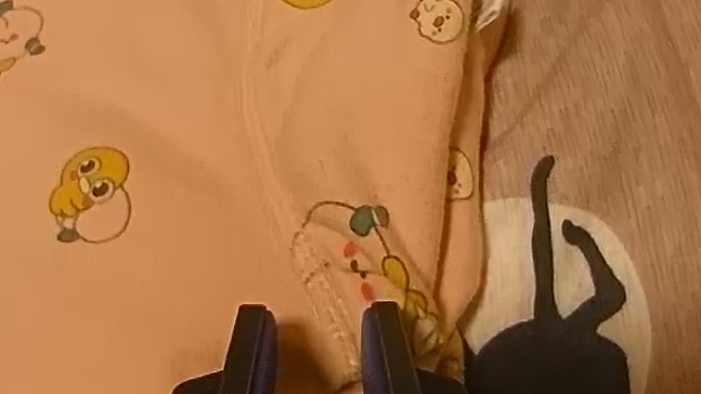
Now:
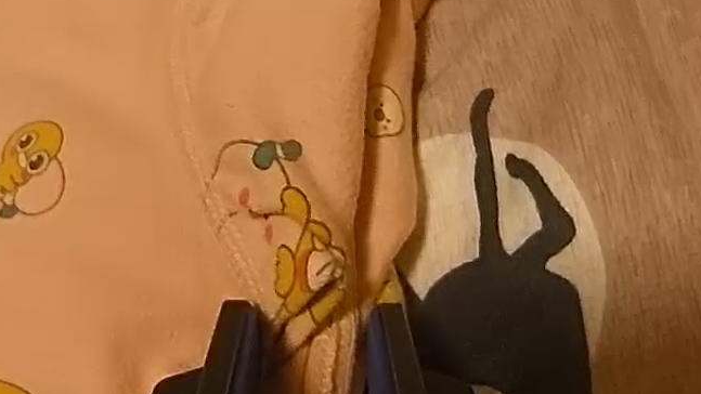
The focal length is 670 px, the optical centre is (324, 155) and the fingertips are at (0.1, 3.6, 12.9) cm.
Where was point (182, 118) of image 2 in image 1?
[259, 165]
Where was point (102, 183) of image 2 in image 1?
[172, 218]
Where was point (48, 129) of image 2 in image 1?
[112, 156]
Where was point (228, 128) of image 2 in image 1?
[311, 183]
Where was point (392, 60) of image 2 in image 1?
[466, 124]
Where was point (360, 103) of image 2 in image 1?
[442, 172]
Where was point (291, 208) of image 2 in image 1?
[392, 274]
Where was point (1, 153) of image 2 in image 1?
[60, 175]
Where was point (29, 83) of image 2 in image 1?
[84, 106]
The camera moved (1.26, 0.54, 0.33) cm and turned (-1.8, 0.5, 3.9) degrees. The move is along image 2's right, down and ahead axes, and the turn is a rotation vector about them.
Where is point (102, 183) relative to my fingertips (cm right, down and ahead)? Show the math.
Match in image 1: (172, 218)
Lens distortion: too large to triangulate
Estimated depth: about 14.0 cm
Right of the camera: about -4.8 cm
Down from the camera: about 0.6 cm
From the fingertips = (right, down, depth) - fingertips = (-4.8, 0.6, 14.0) - (0.1, 3.6, 12.9) = (-4.9, -3.0, 1.1) cm
Would the fingertips close on that exact spot? no
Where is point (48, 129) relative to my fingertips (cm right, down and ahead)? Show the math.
Match in image 1: (112, 156)
Lens distortion: too large to triangulate
Estimated depth: about 15.2 cm
Right of the camera: about -6.7 cm
Down from the camera: about -0.6 cm
From the fingertips = (right, down, depth) - fingertips = (-6.7, -0.6, 15.2) - (0.1, 3.6, 12.9) = (-6.8, -4.2, 2.3) cm
Would the fingertips close on that exact spot? no
